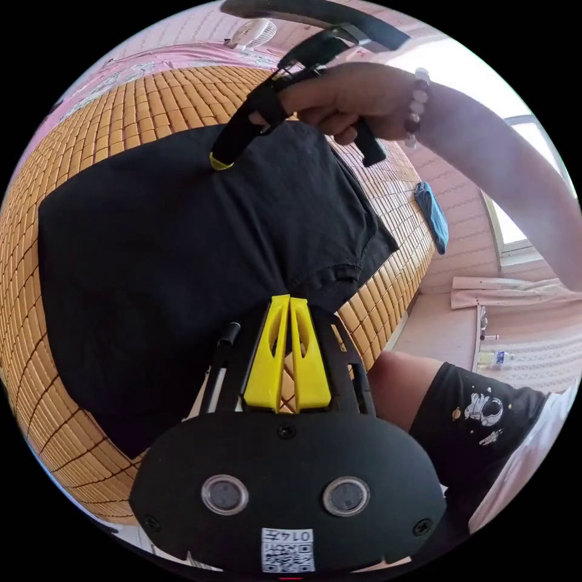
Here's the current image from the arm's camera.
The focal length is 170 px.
> How far away does point (324, 279) sit from the point where this was shot (metres)? Tell me briefly.
0.183 metres or so.
> How far away does point (401, 312) sit from the point where this was shot (metres)? Tell me briefly.
0.270 metres or so.
> How far away does point (345, 172) sit from the point where this was shot (metres)? Tell me briefly.
0.232 metres or so.
> How far away does point (153, 370) sit from the point where this was shot (metres)? Tell me briefly.
0.095 metres or so.
> How far away does point (272, 376) sit from the point where this was shot (metres)? Tell me briefly.
0.069 metres or so.
> How far away does point (171, 291) sit from the point where this was shot (metres)? Tell me briefly.
0.110 metres or so.
> Estimate the distance between the camera and point (211, 182). Measure in metres. Tell me briefly.
0.133 metres or so.
